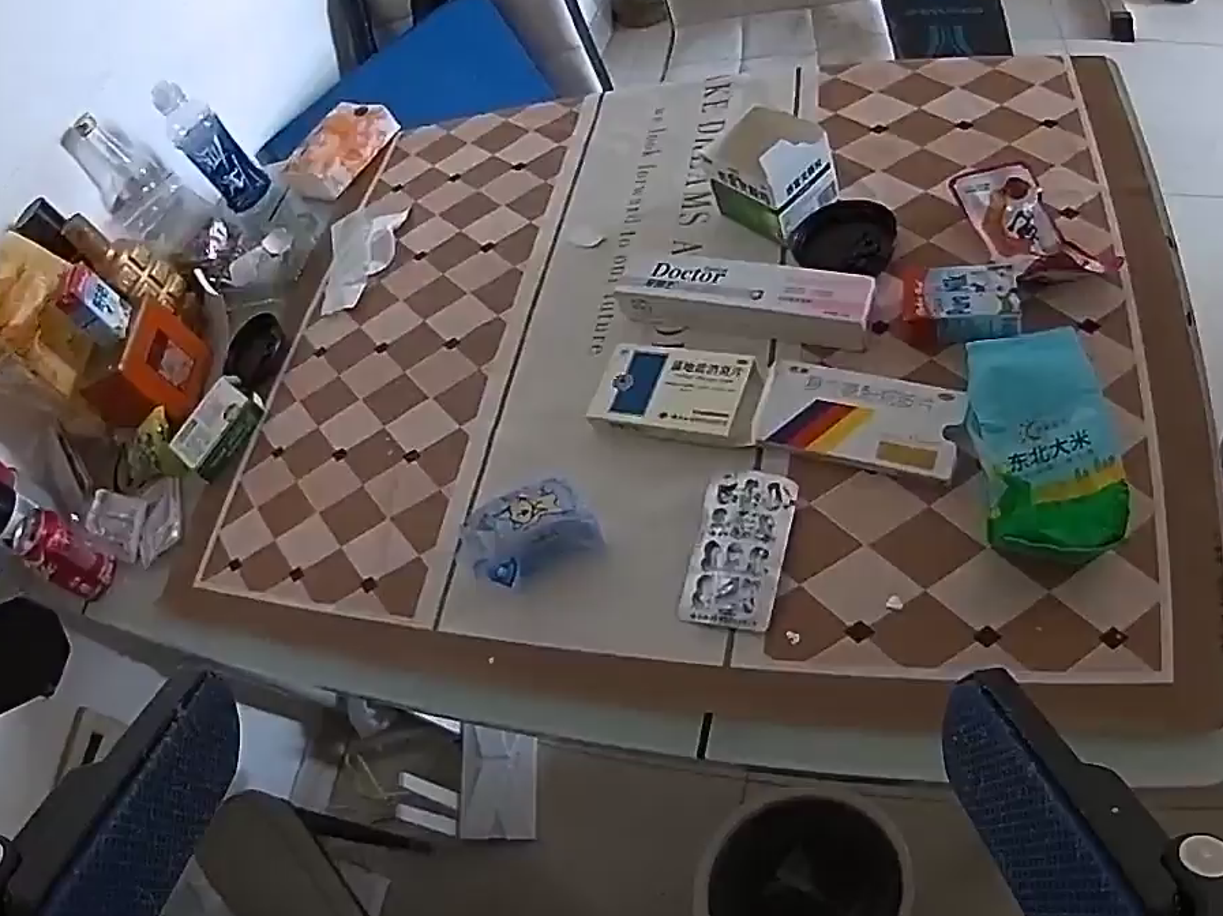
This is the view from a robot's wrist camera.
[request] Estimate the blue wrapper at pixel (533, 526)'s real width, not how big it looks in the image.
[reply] Just about 0.062 m.
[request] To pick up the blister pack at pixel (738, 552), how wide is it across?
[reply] 0.061 m, roughly.
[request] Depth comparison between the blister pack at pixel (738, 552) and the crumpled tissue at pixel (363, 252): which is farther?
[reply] The crumpled tissue is more distant.
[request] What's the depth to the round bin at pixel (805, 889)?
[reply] 0.924 m, roughly.
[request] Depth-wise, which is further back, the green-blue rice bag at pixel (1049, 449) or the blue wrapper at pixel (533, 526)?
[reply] It's the blue wrapper.
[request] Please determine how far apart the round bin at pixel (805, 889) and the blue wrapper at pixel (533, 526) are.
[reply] Roughly 0.687 m in a straight line.
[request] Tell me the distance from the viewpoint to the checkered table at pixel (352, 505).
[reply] The camera is 0.688 m from the checkered table at pixel (352, 505).
